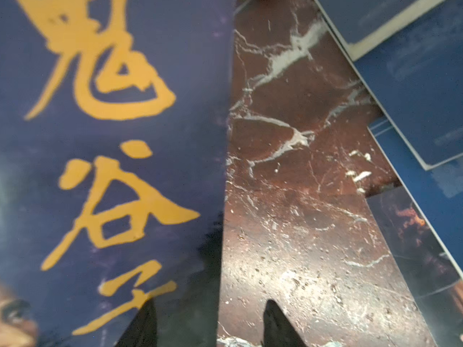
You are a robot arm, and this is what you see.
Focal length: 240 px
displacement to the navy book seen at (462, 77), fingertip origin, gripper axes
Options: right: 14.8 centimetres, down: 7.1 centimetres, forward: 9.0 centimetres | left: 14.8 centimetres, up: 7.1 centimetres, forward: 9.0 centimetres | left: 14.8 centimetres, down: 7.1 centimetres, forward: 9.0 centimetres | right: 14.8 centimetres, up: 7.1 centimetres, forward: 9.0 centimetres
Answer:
right: 14.8 centimetres, up: 7.1 centimetres, forward: 9.0 centimetres
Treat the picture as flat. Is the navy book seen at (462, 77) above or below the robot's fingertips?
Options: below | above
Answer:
above
